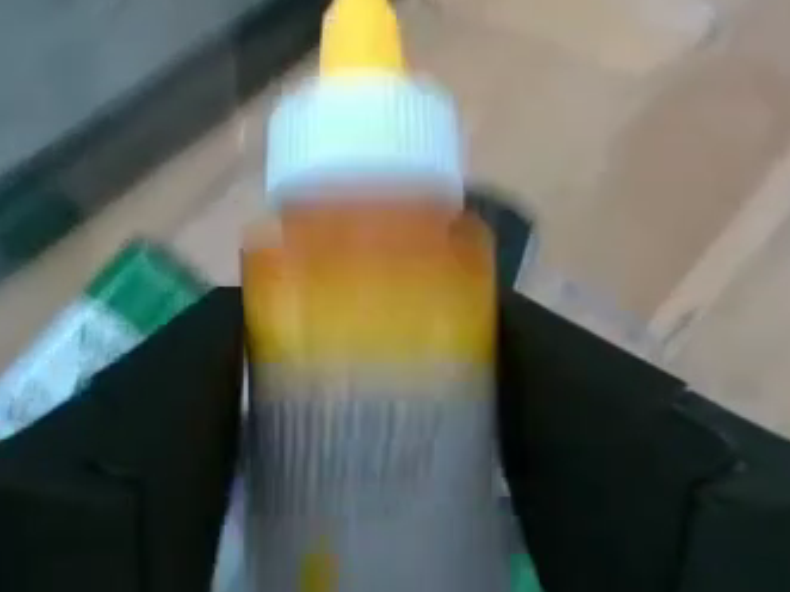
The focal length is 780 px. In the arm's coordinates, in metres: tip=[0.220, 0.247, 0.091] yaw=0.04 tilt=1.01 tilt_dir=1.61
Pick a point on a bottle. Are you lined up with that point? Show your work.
Bottle: pixel (368, 256)
Where the gripper would land if lowered straight down: (360, 323)
Error right in the image ≈ 0.000 m
Error up in the image ≈ -0.003 m
Image right, in the arm's axes = (cos(yaw), sin(yaw)) = (cos(0.04), sin(0.04)) = (0.999, 0.040)
Image up, in the arm's axes = (-sin(yaw), cos(yaw)) = (-0.040, 0.999)
Move = error right * image right + error up * image up = 0.000 * (0.999, 0.040) + (-0.003) * (-0.040, 0.999) = (0.000, -0.003) m
Goal = tip + move = (0.220, 0.247) + (0.000, -0.003) = (0.220, 0.244) m
Distance to move = sqrt(0.000^2 + (-0.003)^2) = 0.003 m
Lined up (within 0.02 m)? 0.003 < 0.02, so yes
